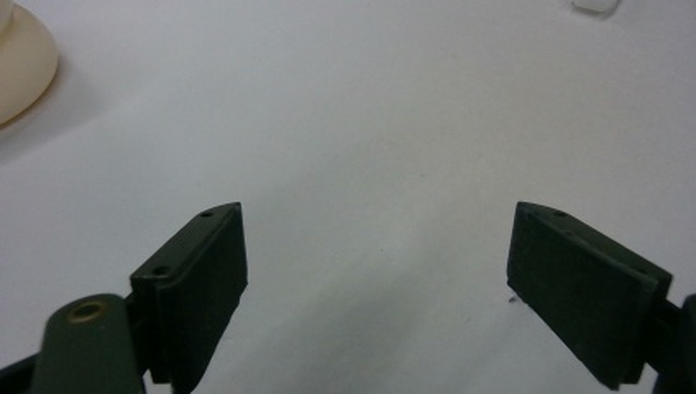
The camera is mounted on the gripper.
Pixel (268, 68) appears at a camera distance of twenty-one centimetres.
Of pixel (68, 296) and pixel (549, 227), the camera is farther from pixel (68, 296).
From the viewpoint of this photo, pixel (7, 174) is seventeen centimetres away.
